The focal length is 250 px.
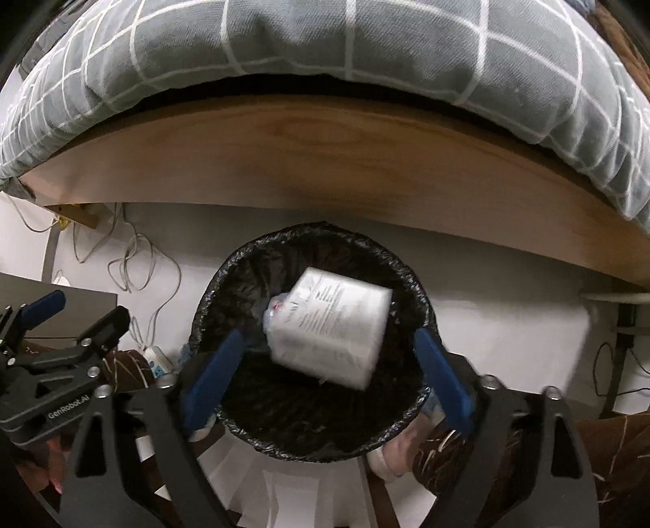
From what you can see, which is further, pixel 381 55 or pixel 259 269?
pixel 259 269

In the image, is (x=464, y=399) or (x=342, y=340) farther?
(x=342, y=340)

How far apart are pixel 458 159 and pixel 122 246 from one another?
807mm

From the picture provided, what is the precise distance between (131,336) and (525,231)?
0.854m

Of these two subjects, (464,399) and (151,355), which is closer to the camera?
(464,399)

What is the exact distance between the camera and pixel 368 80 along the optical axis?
3.21 inches

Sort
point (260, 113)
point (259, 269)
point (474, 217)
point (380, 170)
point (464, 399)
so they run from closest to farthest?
1. point (464, 399)
2. point (260, 113)
3. point (380, 170)
4. point (474, 217)
5. point (259, 269)

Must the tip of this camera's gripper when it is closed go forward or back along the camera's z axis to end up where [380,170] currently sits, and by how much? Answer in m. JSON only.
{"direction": "forward", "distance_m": 0.046}

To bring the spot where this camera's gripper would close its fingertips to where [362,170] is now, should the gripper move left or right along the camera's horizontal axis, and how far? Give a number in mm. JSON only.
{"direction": "right", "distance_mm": 23}

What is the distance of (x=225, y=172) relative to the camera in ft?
0.663

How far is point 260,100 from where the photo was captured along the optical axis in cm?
11.9

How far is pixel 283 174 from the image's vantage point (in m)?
0.201

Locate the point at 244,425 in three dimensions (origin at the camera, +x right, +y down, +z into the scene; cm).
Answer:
(-10.4, 19.2, 24.3)

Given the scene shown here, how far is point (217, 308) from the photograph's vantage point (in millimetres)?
276

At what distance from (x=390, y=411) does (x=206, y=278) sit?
1.548 feet

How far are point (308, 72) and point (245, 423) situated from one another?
33.5cm

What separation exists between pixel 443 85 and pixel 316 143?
0.099 metres

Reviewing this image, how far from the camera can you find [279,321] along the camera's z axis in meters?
0.105

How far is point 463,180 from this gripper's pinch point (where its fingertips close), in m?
0.145

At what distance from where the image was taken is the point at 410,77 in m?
0.073

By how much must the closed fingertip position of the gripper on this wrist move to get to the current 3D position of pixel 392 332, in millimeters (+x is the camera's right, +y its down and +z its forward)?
(78, 49, 176)

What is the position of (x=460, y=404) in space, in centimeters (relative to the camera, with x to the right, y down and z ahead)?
(4.1, 4.4, 6.3)

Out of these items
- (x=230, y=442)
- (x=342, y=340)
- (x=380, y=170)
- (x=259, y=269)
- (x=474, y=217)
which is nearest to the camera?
(x=342, y=340)

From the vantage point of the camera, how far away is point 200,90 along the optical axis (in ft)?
0.368

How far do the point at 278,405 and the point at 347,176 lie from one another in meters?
0.319

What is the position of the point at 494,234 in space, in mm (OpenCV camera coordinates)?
(190, -36, 245)

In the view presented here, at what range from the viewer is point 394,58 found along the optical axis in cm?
6.5
